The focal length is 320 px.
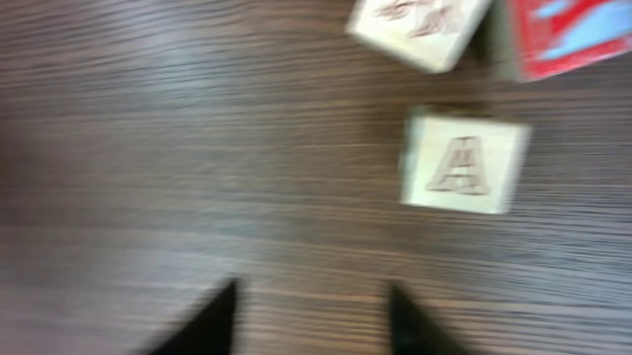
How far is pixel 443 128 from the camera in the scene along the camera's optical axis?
9.6cm

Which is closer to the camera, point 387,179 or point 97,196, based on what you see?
point 387,179

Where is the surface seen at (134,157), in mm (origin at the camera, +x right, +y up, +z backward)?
(-88, 10, -158)

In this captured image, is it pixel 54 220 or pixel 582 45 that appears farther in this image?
pixel 54 220

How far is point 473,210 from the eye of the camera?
3.97 inches

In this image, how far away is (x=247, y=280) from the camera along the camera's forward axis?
16.9 cm

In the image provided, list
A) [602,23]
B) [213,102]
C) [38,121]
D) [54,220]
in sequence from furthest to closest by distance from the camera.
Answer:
[54,220], [38,121], [213,102], [602,23]

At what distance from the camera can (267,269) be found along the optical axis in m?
0.16

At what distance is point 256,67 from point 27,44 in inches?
4.48

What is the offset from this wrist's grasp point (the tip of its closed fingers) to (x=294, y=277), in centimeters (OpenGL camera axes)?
(-0.9, -1.6, -6.7)

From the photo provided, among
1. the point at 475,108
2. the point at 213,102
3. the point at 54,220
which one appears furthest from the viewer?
the point at 54,220

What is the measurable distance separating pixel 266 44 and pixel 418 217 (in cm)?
9.5

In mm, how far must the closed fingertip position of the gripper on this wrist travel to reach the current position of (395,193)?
61

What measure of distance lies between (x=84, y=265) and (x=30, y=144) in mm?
76

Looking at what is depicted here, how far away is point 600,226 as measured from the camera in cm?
12.3

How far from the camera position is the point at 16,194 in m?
0.18

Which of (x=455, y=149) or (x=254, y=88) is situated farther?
(x=254, y=88)

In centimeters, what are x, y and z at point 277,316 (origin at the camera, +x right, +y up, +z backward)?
(-1.9, -7.5, -17.2)

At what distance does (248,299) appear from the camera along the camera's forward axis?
0.17 m

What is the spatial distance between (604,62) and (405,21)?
7.4 cm

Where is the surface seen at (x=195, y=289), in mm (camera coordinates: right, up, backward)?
(-66, -63, -179)

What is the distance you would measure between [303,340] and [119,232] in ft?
0.39

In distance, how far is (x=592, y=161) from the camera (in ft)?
0.38

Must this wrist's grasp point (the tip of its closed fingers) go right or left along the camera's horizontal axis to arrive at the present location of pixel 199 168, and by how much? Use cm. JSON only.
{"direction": "left", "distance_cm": 5.3}

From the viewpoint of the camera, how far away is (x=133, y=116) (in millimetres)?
150

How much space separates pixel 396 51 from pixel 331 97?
0.133 ft

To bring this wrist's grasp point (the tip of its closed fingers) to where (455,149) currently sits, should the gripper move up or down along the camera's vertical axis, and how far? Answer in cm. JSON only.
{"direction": "up", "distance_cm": 4.3}
